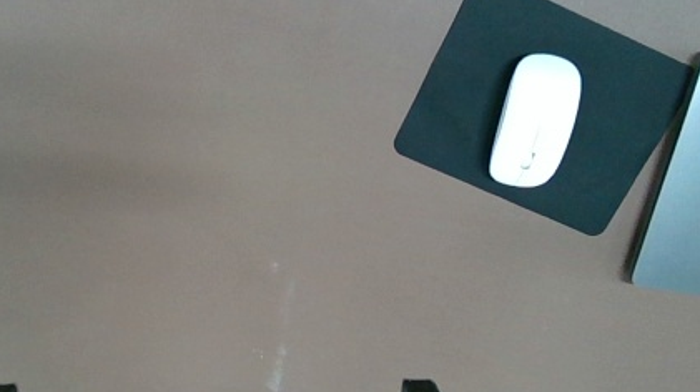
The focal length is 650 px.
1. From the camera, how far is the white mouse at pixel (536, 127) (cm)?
51.7 cm
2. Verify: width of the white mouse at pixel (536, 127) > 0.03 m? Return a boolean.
True
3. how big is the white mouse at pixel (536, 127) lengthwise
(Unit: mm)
109 mm
